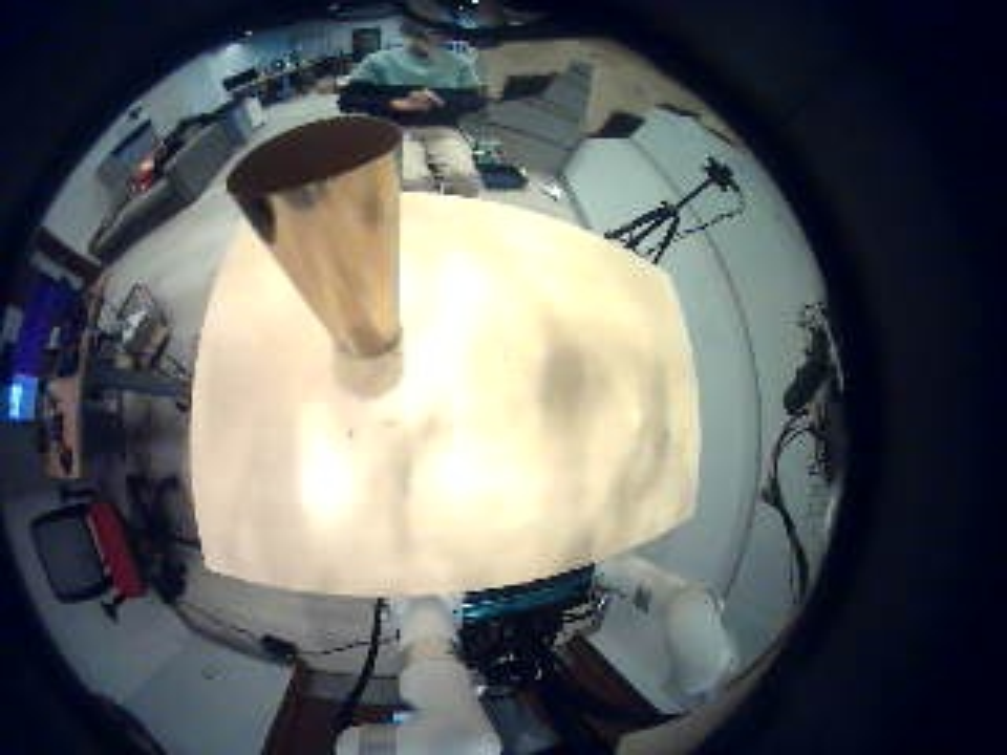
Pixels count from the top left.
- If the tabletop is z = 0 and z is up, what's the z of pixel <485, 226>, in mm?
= 0
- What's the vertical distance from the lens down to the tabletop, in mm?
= 347
